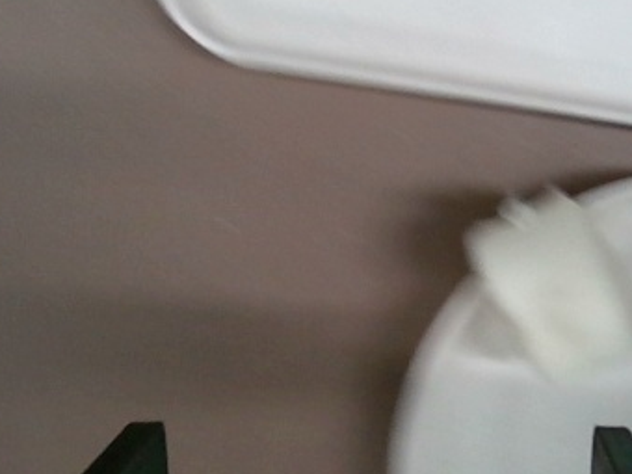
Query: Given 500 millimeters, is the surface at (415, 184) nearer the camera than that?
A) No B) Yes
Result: B
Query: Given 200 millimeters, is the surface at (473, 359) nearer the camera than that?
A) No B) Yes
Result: A
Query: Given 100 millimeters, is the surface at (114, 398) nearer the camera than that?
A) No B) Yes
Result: A
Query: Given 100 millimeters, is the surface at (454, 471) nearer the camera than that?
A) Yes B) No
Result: B
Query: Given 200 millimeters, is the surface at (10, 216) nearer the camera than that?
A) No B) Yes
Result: A
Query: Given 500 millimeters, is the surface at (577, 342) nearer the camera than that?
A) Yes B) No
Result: A
